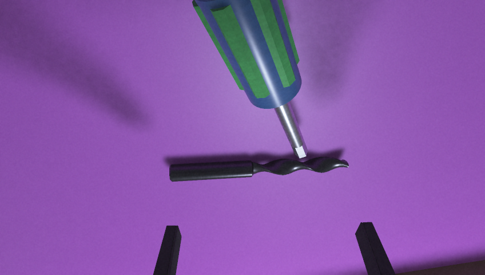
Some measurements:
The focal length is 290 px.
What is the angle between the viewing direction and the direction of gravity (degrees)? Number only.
52
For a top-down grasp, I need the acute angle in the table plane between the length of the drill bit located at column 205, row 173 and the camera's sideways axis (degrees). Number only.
5
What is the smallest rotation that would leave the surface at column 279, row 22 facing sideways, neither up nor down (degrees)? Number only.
20
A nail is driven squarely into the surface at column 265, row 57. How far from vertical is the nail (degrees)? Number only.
11
